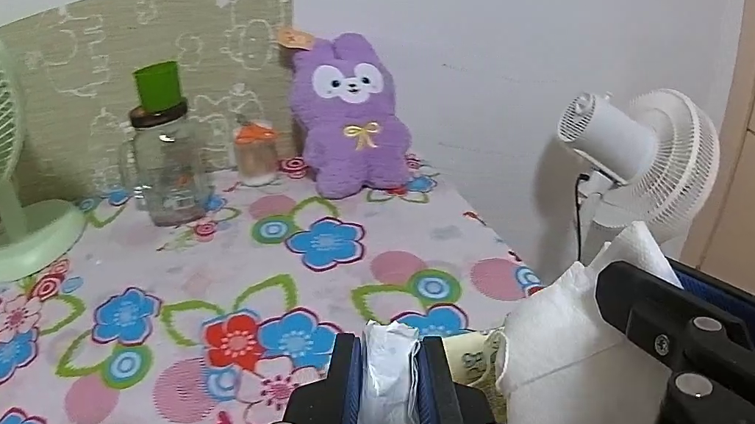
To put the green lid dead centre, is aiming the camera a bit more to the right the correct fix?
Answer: no
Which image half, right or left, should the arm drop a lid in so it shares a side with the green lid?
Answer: left
